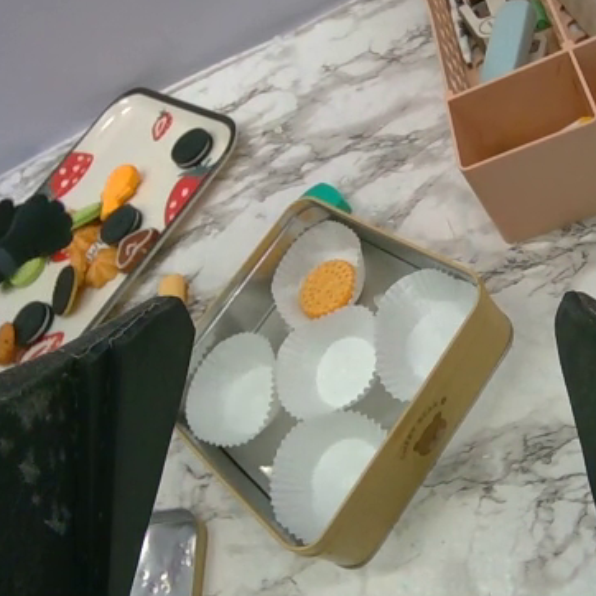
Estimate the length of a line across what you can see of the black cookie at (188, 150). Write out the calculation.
True span ≈ 4.5 cm
Endpoints: (176, 163), (208, 131)
Apparent span = √((208 - 176)² + (163 - 131)²) = 45 px
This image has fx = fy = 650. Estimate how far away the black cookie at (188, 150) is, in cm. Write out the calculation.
Distance from the camera = focal length · true span / apparent span = 650 · 4.5 / 45 = 65.0 cm
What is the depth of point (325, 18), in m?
0.706
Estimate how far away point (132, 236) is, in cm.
62.7
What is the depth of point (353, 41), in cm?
65.9
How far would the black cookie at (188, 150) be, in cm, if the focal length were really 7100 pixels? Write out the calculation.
Distance from the camera = focal length · true span / apparent span = 7100 · 4.5 / 45 = 710.0 cm
